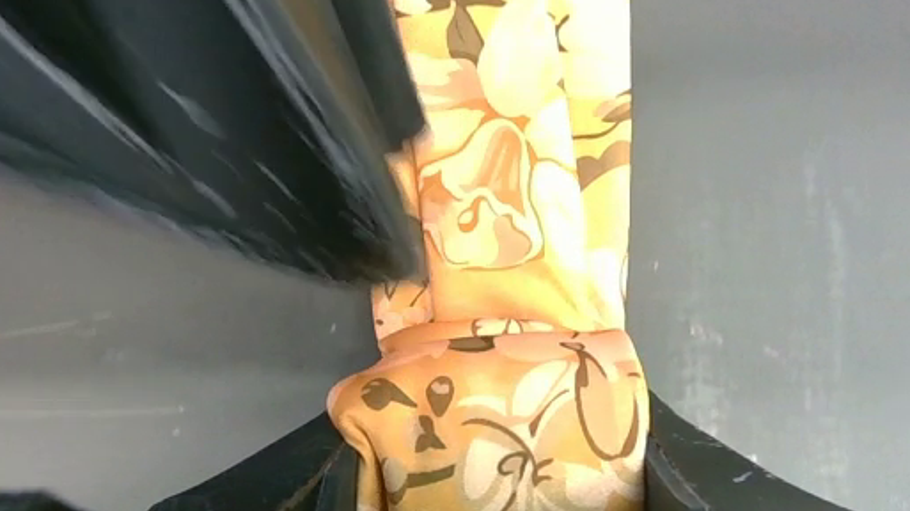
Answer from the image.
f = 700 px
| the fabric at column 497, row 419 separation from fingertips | 1.8in |
